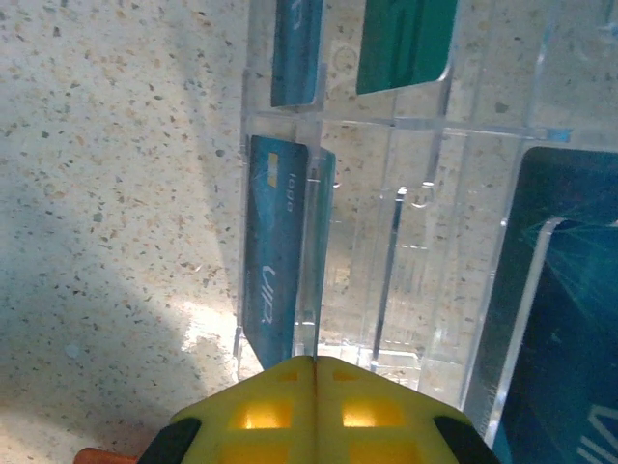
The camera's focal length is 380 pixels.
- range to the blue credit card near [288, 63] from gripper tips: 9 centimeters
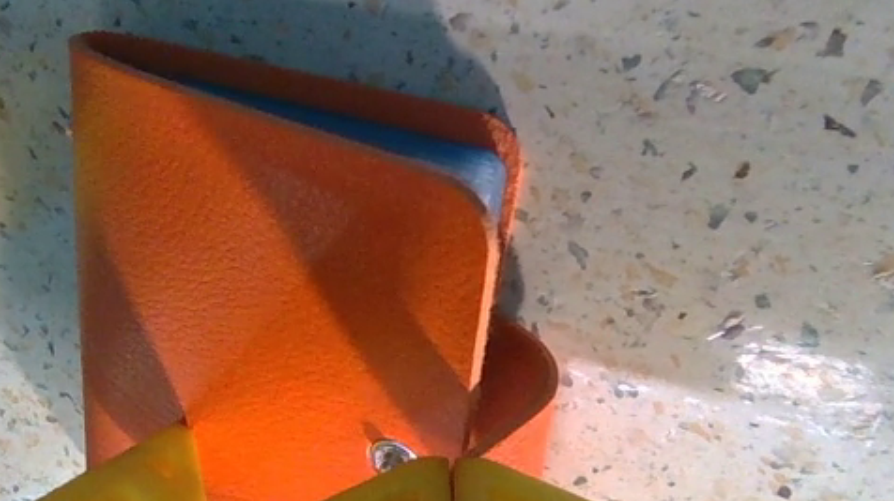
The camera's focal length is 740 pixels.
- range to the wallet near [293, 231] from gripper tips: 4 centimeters
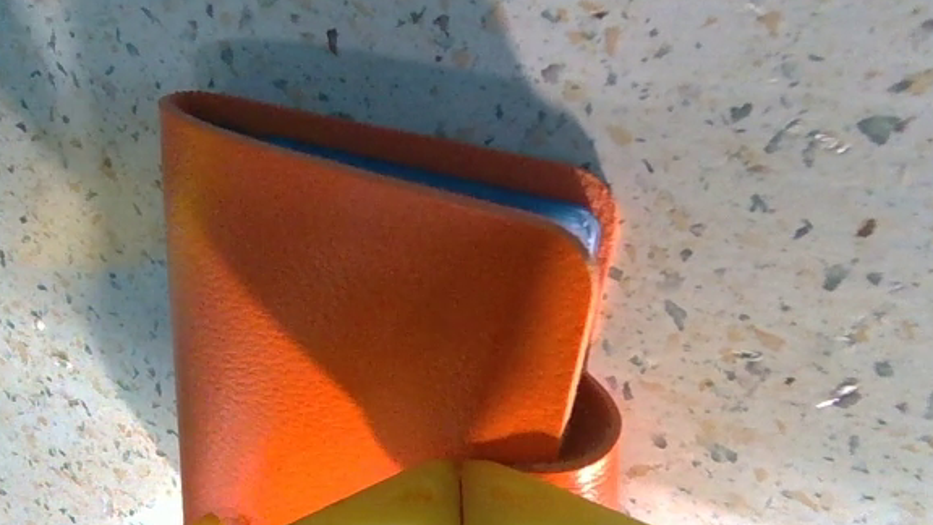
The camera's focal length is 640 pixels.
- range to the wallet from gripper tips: 3 centimeters
